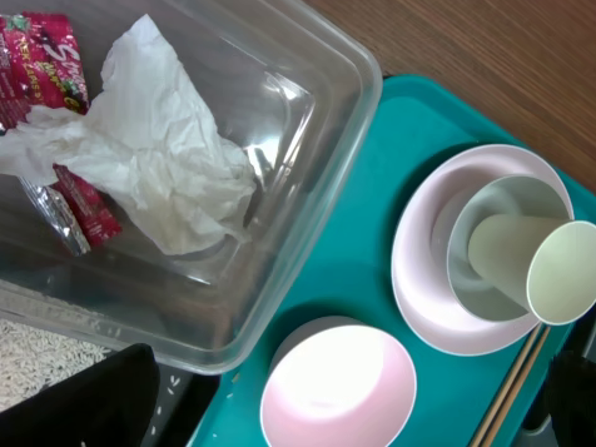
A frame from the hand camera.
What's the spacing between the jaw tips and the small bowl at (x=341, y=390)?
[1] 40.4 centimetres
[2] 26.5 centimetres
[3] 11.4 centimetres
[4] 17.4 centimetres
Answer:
[2] 26.5 centimetres
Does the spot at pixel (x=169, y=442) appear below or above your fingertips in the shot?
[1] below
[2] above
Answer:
[1] below
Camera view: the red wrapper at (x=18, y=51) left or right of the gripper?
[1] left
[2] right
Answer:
[1] left
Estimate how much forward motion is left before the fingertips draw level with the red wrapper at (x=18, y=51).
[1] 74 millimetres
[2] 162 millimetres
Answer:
[2] 162 millimetres
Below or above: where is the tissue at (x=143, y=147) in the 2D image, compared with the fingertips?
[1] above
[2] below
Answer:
[1] above
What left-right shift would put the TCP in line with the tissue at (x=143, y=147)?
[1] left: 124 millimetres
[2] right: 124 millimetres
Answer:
[1] left: 124 millimetres
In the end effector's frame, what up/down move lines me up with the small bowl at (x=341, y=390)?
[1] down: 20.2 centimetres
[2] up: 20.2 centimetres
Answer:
[1] down: 20.2 centimetres
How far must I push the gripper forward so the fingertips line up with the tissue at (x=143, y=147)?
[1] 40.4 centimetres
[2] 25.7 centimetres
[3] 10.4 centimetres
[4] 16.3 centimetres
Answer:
[4] 16.3 centimetres
